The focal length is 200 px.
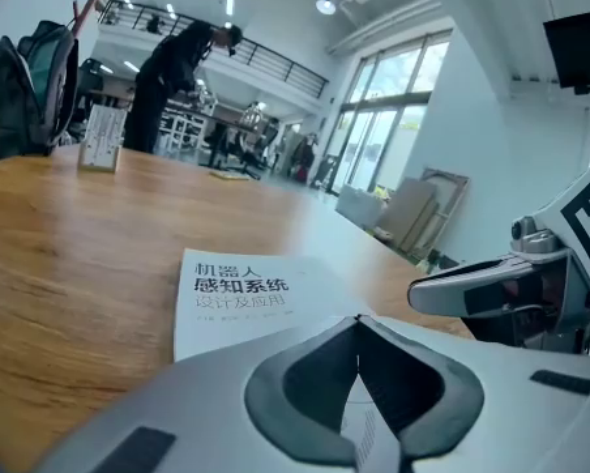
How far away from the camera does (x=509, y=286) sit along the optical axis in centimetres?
8.4

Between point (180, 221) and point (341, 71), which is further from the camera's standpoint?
point (341, 71)

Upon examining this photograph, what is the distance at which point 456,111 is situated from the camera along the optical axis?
1836 mm

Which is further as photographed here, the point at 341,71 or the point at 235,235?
the point at 341,71

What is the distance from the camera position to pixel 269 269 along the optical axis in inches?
10.04

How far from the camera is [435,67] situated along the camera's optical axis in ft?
7.361

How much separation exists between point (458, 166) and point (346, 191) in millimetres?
1836

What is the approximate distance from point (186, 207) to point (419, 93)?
4112mm

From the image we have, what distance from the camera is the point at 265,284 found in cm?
22.5

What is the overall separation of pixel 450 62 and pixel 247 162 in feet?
12.412

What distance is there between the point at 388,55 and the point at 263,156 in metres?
3.967

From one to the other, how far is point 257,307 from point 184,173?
594 mm

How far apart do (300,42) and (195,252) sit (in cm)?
663.0

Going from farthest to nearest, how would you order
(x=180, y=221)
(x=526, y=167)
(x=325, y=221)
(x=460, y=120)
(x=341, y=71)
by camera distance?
(x=341, y=71), (x=460, y=120), (x=526, y=167), (x=325, y=221), (x=180, y=221)

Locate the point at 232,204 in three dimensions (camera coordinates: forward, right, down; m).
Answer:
(0.468, -0.145, -0.072)

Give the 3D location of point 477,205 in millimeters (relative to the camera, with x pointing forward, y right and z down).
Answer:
(1637, 2064, -328)

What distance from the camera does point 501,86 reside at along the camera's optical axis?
105.9 cm

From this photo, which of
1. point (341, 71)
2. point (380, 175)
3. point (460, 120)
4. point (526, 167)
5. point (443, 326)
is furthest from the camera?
point (341, 71)

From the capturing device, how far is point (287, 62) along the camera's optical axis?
4.477 m

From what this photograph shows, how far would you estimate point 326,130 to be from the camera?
4.761 meters

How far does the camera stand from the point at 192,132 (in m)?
4.739

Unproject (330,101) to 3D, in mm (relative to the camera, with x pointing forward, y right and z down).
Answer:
(4728, 810, -3744)

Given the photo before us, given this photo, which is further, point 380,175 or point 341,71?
point 341,71
